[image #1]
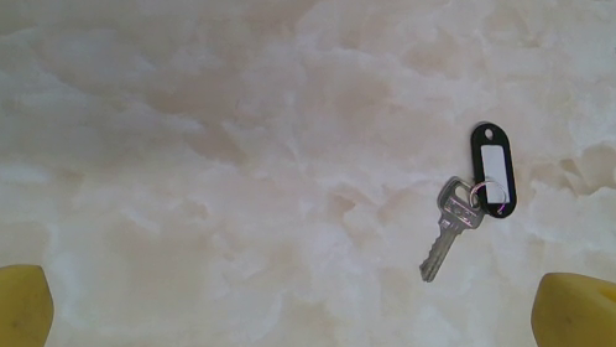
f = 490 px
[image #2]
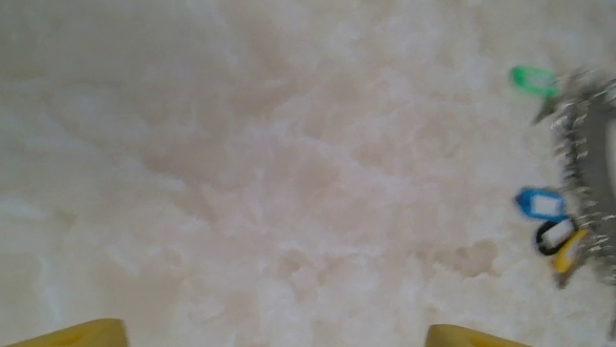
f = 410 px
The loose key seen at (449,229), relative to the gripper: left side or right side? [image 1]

right

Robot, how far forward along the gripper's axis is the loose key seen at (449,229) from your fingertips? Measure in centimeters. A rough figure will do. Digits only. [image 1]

12

